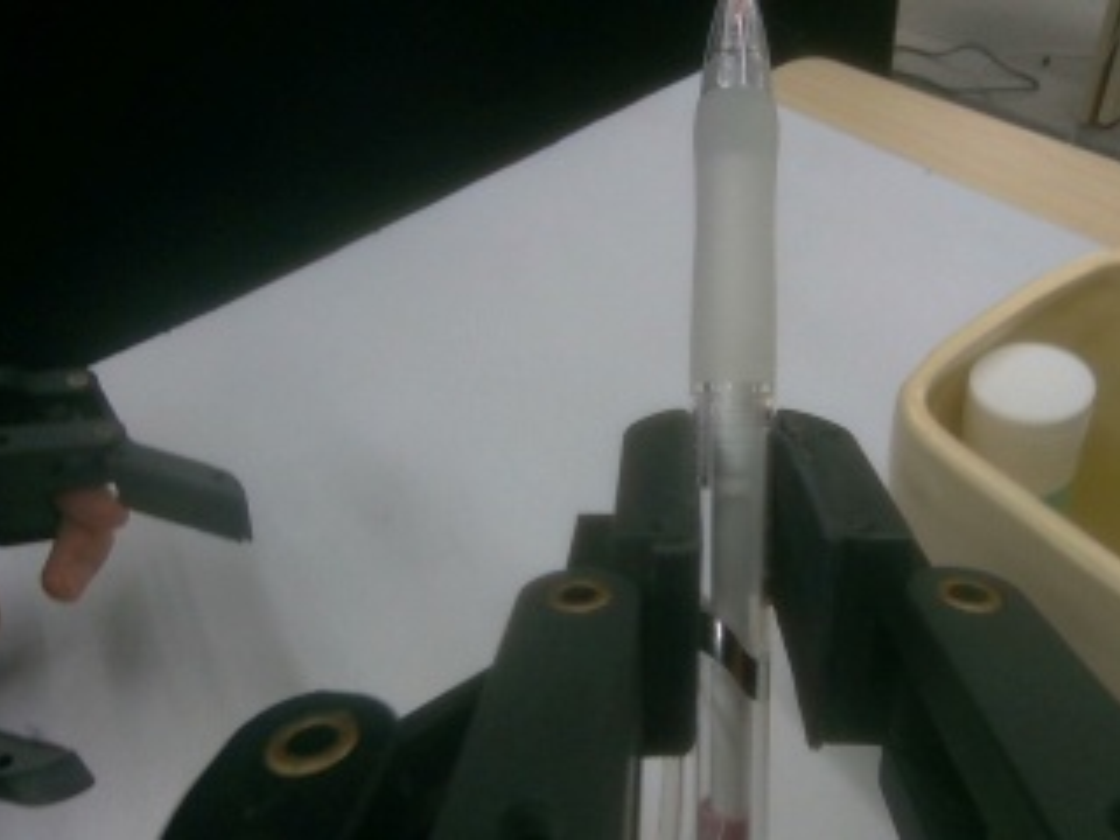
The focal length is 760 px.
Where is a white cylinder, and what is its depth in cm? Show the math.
Location: (1027, 397)
Edges: (967, 398), (1084, 432)
Span in the image = sqrt((1084 - 967)^2 + (432 - 398)^2) = 122 px
True span: about 2.5 cm
Depth = focal length * true span / span in the image = 760 * 2.5 / 122 = 15.6 cm
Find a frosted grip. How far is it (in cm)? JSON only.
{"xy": [729, 264], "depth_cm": 8.8}
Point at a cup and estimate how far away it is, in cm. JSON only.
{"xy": [1044, 561], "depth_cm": 13.6}
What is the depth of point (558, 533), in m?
0.28
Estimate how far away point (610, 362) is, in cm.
34.4
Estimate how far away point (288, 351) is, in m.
0.38
